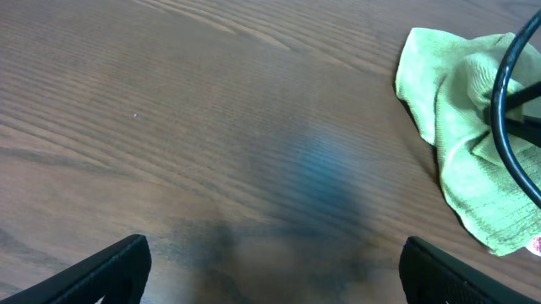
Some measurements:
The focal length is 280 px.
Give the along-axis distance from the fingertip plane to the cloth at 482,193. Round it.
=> 0.12 meters.
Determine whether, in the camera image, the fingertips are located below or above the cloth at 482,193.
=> Below.
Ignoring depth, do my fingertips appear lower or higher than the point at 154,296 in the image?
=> Higher.
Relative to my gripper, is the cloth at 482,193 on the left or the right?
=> Right.
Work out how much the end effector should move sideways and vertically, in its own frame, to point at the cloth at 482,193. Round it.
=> 0.18 meters right, 0.06 meters down.
